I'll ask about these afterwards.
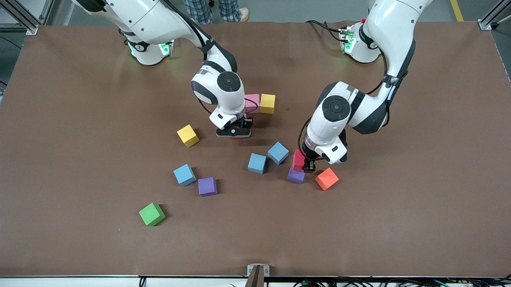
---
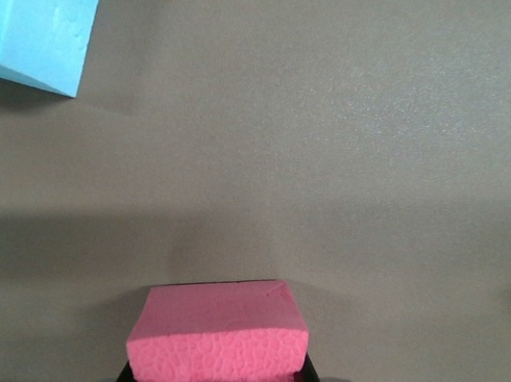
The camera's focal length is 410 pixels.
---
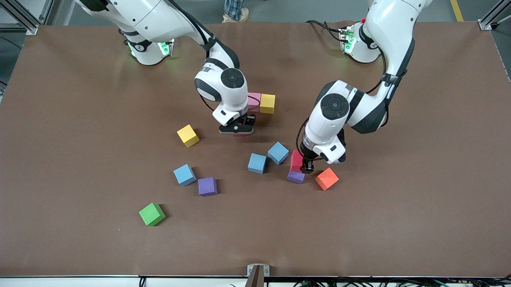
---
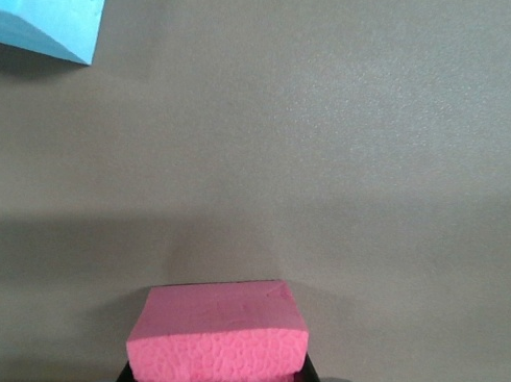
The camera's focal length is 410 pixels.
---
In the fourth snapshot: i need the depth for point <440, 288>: about 7.4 in
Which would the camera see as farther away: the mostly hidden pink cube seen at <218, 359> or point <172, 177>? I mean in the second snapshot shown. point <172, 177>
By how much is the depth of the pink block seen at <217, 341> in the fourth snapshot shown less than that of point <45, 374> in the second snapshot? 2.6 in
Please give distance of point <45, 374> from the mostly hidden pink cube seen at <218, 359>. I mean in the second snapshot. about 4.6 in
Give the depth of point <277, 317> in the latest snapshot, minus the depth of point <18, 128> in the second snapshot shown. -1.8 in
